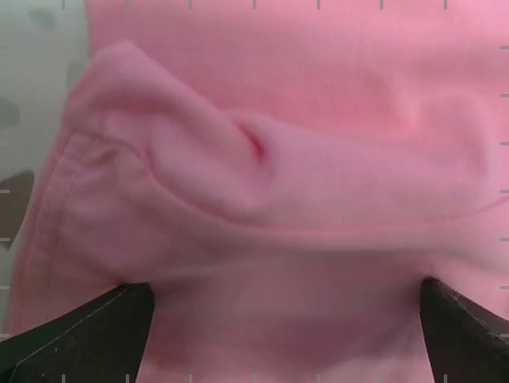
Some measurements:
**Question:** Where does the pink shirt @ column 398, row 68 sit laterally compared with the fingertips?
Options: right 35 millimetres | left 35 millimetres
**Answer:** right 35 millimetres

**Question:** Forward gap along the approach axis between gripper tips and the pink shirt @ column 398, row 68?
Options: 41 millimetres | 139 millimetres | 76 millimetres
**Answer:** 41 millimetres

